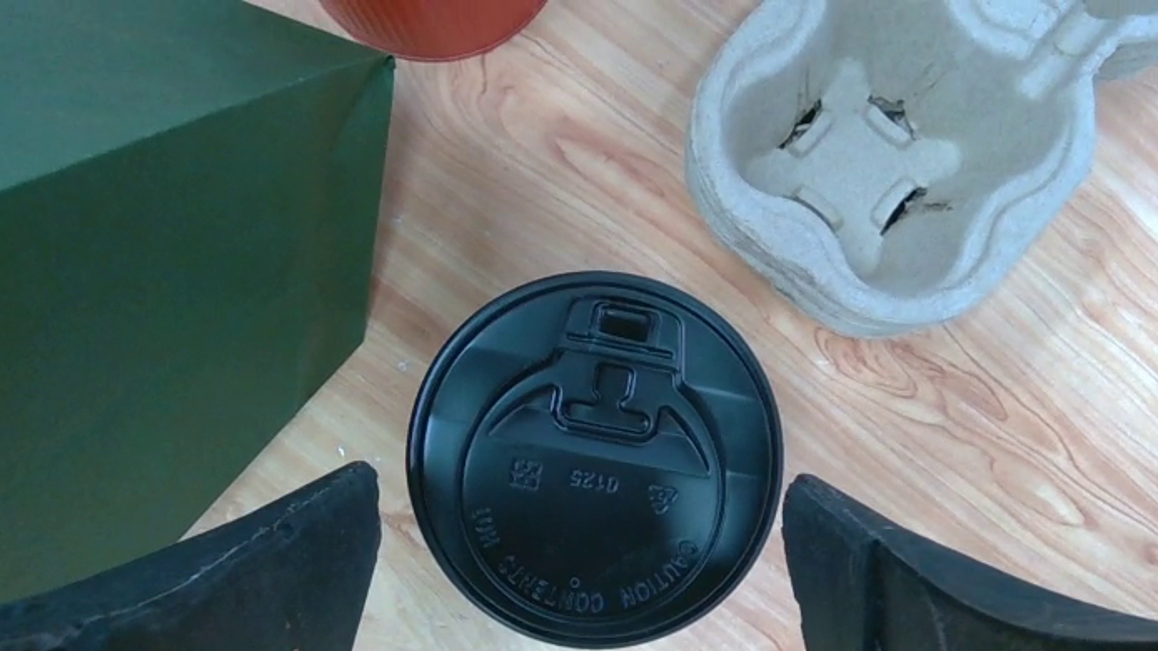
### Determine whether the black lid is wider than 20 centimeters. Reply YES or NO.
NO

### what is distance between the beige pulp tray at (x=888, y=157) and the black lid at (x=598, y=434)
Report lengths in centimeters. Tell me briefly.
~16.2 centimeters

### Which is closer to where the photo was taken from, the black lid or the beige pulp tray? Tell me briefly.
Looks like the black lid.

